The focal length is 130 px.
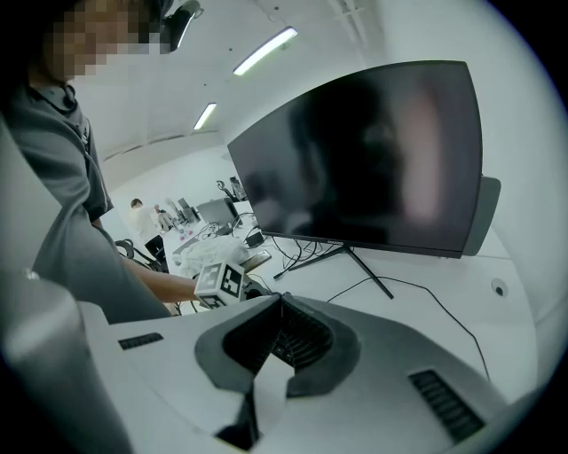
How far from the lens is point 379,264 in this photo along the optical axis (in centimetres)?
35.5

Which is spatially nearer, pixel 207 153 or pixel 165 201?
pixel 165 201

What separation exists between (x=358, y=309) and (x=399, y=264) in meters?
0.194

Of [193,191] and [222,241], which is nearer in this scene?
[222,241]

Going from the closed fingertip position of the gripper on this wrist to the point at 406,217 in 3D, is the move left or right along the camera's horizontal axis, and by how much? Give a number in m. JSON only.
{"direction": "right", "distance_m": 0.247}

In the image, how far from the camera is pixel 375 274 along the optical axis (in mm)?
335

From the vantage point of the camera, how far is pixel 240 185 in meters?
3.365

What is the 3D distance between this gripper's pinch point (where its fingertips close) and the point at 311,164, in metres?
0.267

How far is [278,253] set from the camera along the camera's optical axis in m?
0.583

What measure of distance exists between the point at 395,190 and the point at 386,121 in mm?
121

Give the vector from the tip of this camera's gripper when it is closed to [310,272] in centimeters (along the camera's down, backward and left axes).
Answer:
(9.4, -32.5, -9.2)

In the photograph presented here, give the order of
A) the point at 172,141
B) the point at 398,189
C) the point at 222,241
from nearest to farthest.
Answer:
the point at 398,189 < the point at 222,241 < the point at 172,141

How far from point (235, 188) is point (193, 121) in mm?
2326

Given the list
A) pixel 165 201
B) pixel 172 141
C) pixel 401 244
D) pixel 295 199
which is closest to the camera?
pixel 401 244

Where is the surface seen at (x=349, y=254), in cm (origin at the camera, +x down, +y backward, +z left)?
(9.0, -42.7, -22.0)

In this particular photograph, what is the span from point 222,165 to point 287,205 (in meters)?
4.315

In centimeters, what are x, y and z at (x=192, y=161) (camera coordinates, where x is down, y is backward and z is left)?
(-190.3, -314.4, 262.4)

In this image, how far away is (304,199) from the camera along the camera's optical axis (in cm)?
33.8

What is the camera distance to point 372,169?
0.691ft

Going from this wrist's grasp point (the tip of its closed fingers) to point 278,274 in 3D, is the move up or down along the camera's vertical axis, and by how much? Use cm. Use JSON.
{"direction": "down", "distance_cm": 10.9}

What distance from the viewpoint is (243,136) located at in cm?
34.1

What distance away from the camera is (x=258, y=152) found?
34.2 centimetres

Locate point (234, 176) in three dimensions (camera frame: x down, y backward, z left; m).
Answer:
(-1.680, -3.972, 1.586)

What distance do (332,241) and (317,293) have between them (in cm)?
15.6

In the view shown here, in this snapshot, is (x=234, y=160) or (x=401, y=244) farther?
(x=234, y=160)

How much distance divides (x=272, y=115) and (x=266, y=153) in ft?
0.319

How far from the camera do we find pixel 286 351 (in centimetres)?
23.5
